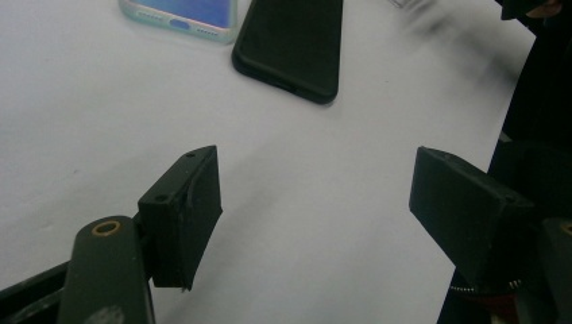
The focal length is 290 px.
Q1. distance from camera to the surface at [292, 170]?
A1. 0.176m

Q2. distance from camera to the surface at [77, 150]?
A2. 0.137m

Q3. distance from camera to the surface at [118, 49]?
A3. 0.169m

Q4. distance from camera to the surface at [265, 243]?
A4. 0.150m

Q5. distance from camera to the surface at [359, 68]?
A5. 0.248m

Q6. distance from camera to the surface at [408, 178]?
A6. 0.210m

